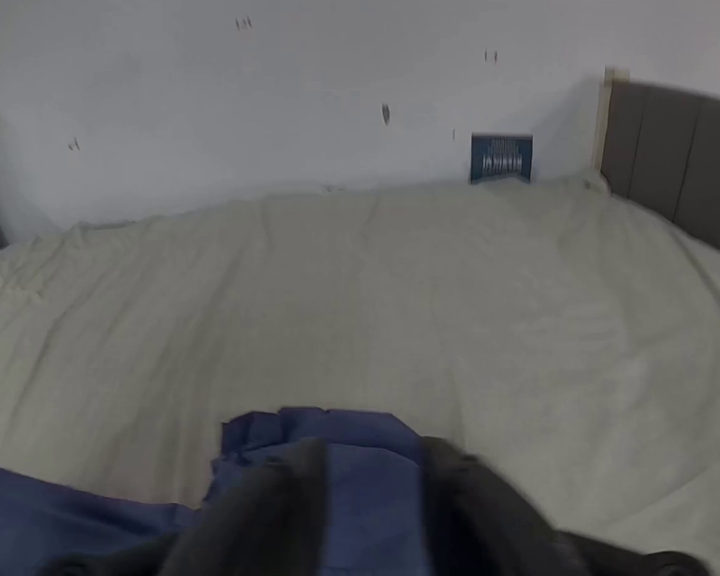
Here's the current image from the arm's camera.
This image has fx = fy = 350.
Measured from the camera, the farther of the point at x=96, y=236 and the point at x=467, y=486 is the point at x=96, y=236.
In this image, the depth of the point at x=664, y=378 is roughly 251 mm.
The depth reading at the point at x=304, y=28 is 697 mm.
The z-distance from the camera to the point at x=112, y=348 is 377 mm.
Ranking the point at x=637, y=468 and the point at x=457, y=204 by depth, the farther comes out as the point at x=457, y=204.
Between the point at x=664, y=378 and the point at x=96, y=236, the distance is 1165 mm.
